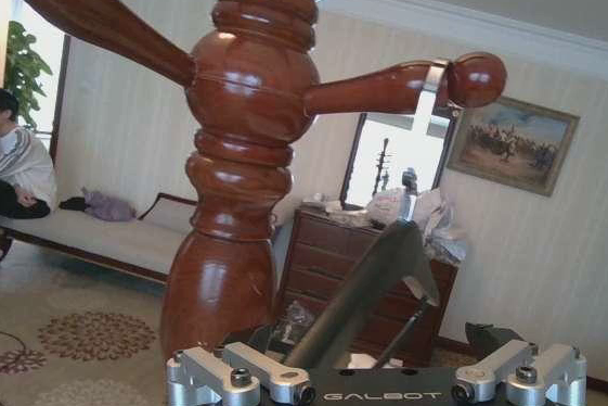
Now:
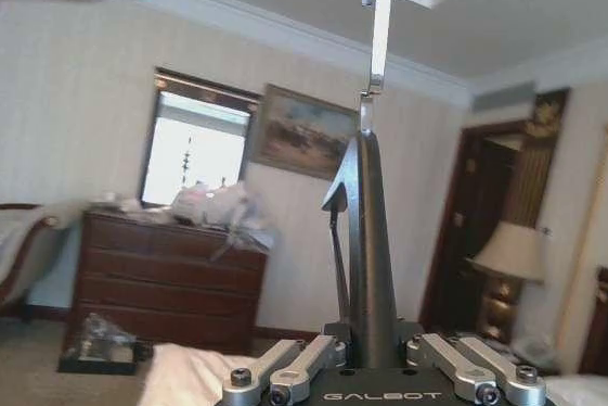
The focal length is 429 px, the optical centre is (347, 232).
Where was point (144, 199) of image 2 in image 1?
[347, 201]
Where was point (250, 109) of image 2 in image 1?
[452, 114]
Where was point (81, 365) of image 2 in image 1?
[282, 346]
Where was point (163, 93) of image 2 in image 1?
hidden
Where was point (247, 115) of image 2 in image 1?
[448, 121]
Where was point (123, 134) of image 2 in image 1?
[332, 140]
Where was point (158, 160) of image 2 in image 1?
[360, 164]
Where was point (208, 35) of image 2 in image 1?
[417, 42]
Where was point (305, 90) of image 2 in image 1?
[512, 93]
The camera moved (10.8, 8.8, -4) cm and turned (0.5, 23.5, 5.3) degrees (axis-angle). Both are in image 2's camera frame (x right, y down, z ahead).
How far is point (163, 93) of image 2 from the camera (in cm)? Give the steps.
In image 1: hidden, so can't triangulate
Depth by eye ~ 301.5 cm
